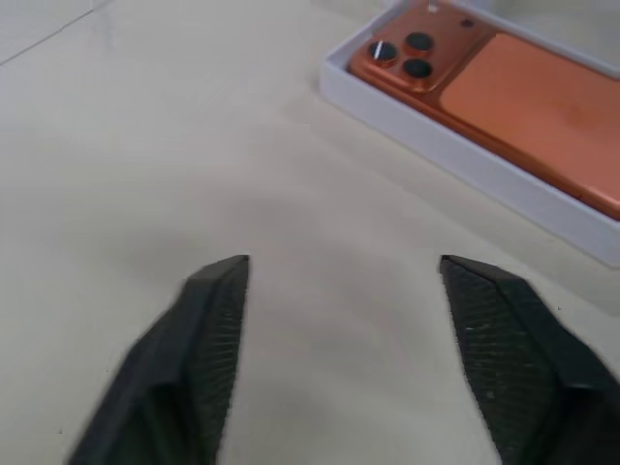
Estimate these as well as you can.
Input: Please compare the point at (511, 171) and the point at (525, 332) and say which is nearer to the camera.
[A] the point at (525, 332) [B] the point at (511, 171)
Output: A
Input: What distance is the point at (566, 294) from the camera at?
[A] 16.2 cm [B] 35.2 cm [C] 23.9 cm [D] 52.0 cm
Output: A
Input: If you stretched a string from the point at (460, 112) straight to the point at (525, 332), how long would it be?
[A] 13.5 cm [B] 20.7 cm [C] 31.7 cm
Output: A
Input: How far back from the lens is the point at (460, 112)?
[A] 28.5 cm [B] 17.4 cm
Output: B
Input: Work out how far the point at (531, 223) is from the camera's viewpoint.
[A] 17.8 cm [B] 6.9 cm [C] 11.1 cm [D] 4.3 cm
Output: A
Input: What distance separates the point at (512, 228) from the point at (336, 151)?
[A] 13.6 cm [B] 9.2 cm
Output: B
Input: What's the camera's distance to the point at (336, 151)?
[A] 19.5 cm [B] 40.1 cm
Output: A
